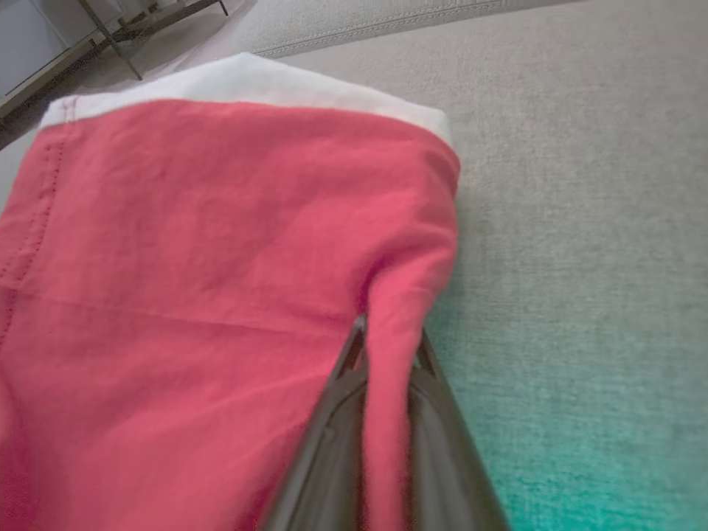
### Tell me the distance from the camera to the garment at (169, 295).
11.2 centimetres

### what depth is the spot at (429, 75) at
21.5 centimetres

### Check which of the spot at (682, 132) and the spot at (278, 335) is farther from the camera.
the spot at (682, 132)

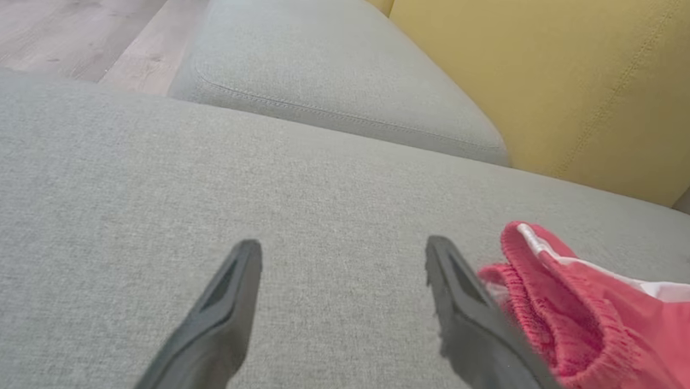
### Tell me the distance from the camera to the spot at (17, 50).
121.4 centimetres

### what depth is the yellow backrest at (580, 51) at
68.0 centimetres

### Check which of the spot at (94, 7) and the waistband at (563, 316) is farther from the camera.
the spot at (94, 7)

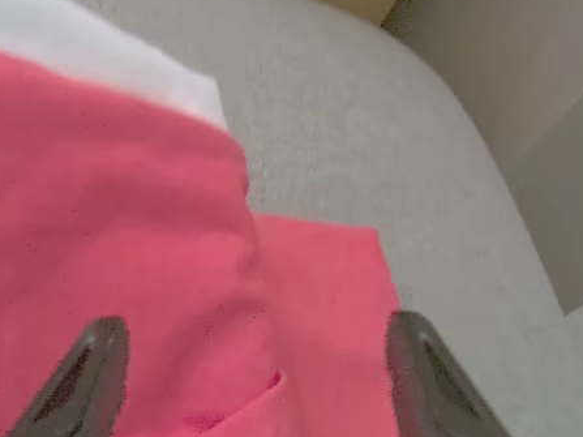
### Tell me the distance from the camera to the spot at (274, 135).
29.3 centimetres

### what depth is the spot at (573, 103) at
38.8 centimetres

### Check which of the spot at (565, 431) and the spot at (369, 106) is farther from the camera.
the spot at (369, 106)

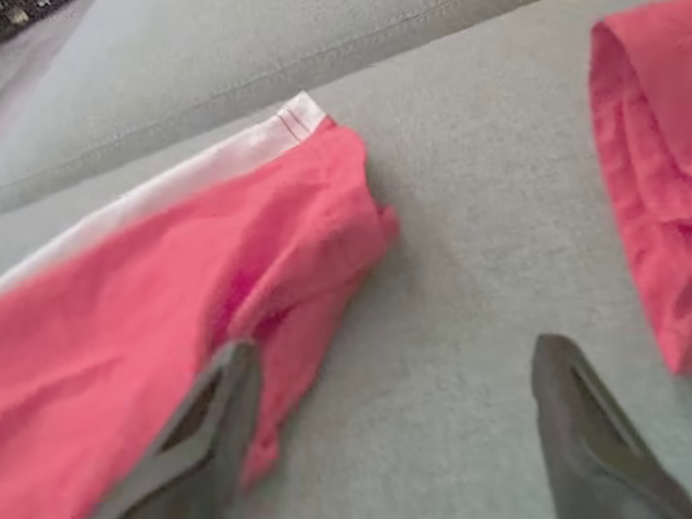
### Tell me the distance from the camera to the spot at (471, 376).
18.7 centimetres

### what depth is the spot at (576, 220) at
21.4 centimetres

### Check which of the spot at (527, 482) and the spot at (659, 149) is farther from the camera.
the spot at (659, 149)

